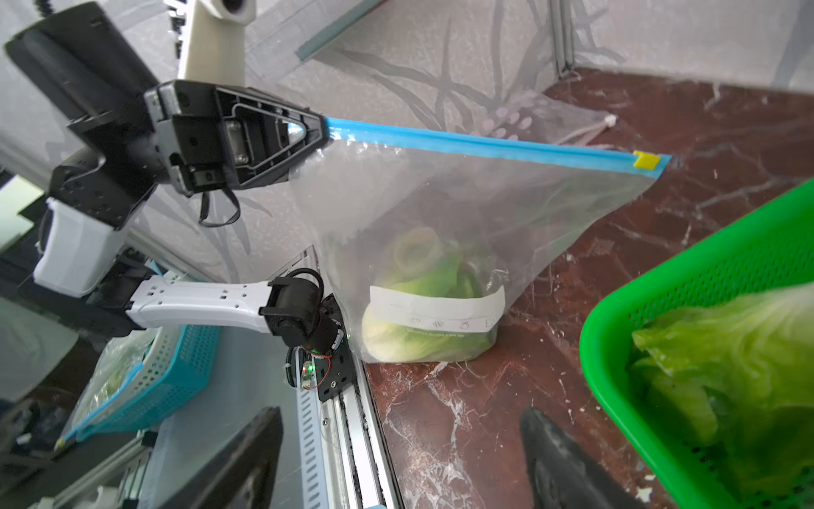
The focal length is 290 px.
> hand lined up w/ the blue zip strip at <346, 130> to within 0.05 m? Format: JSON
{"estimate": false}
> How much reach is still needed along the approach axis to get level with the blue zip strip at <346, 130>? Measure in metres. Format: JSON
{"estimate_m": 0.14}
